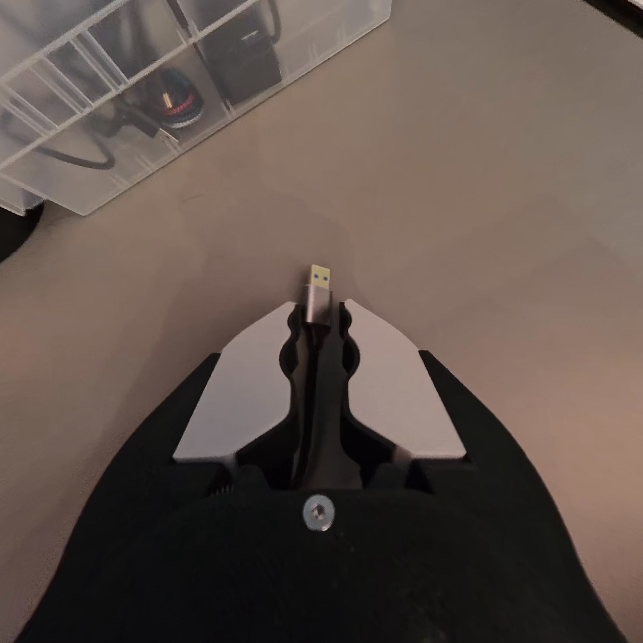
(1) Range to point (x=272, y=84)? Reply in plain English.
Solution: The camera sees point (x=272, y=84) at a depth of 19.3 centimetres.
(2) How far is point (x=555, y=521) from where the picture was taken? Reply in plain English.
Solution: Point (x=555, y=521) lies at roughly 5.2 centimetres from the camera.
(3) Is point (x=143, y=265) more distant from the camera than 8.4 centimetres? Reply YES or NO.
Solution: YES
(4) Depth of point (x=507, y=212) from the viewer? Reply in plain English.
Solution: Point (x=507, y=212) lies at roughly 14.7 centimetres from the camera.
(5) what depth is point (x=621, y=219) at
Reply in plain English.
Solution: By my estimate, point (x=621, y=219) is 13.6 centimetres from the camera.
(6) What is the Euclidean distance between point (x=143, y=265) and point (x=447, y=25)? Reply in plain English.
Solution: The Euclidean distance from point (x=143, y=265) to point (x=447, y=25) measures 26.1 centimetres.
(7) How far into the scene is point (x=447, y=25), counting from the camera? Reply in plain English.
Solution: The distance between the camera and point (x=447, y=25) comes out to 18.5 centimetres.
